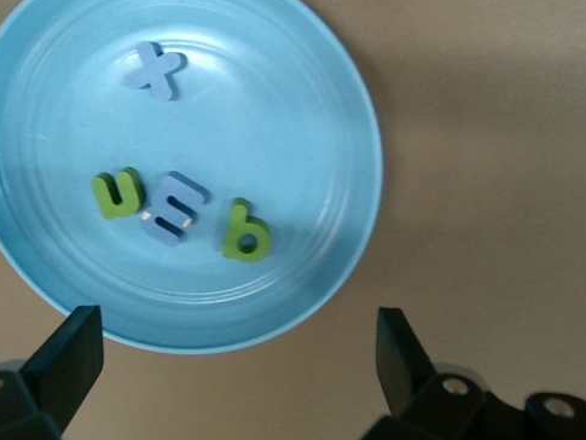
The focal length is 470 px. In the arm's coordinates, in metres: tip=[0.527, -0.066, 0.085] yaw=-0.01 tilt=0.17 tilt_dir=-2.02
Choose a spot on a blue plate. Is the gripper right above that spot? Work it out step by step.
Blue plate: at (268, 123)
Going straight down, the gripper lands at: (259, 238)
Offset right in the picture ≈ 0.005 m
Offset up in the picture ≈ 0.059 m
Picture right, in the arm's axes = (cos(yaw), sin(yaw)) = (cos(-0.01), sin(-0.01)) = (1.000, -0.010)
Picture up, in the arm's axes = (-sin(yaw), cos(yaw)) = (0.010, 1.000)
Move = offset right × picture right + offset up × picture up = 0.005 × (1.000, -0.010) + 0.059 × (0.010, 1.000) = (0.006, 0.059) m
Goal = tip + move = (0.527, -0.066) + (0.006, 0.059) = (0.533, -0.007) m
Distance to move = √(0.006² + 0.059²) = 0.059 m
Lined up (within 0.02 m)? 0.059 ≥ 0.02, so no
